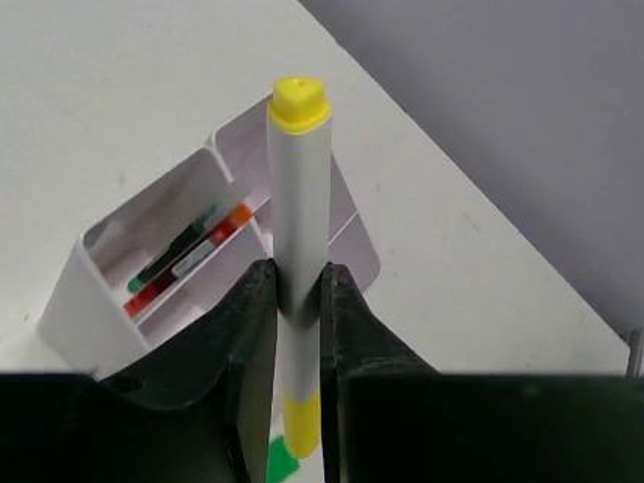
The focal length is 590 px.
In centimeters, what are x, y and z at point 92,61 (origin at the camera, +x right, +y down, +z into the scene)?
(-18.5, -14.6, 46.9)

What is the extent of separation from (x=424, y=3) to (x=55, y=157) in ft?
1.384

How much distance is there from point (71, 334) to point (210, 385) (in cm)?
29.6

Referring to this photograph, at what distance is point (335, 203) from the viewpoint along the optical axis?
429 millimetres

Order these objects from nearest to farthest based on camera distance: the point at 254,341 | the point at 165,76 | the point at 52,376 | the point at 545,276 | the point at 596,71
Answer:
the point at 52,376
the point at 254,341
the point at 165,76
the point at 596,71
the point at 545,276

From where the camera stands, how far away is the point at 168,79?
50.4 cm

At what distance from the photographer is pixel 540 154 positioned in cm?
67.3

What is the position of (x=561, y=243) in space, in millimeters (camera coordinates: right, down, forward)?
(296, 2, 729)

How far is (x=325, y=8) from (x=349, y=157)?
0.737ft

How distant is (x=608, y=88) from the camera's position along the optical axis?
59.5 centimetres

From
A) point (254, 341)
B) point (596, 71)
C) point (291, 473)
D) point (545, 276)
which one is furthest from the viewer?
point (545, 276)

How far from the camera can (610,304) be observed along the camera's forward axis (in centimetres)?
74.9

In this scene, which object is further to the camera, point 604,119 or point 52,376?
point 604,119

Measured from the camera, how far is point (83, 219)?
41.2cm

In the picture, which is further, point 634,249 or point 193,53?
point 634,249

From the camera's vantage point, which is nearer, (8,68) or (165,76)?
(8,68)

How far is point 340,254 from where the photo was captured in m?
0.466

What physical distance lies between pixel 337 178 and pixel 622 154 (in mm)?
379

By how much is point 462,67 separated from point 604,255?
28.6 centimetres

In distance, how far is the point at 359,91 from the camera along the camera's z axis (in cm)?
64.0

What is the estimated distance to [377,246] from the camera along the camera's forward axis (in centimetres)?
55.7

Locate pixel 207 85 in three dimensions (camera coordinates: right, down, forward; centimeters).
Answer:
(-10.3, -14.0, 52.5)

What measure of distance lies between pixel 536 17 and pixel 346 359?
0.597 metres
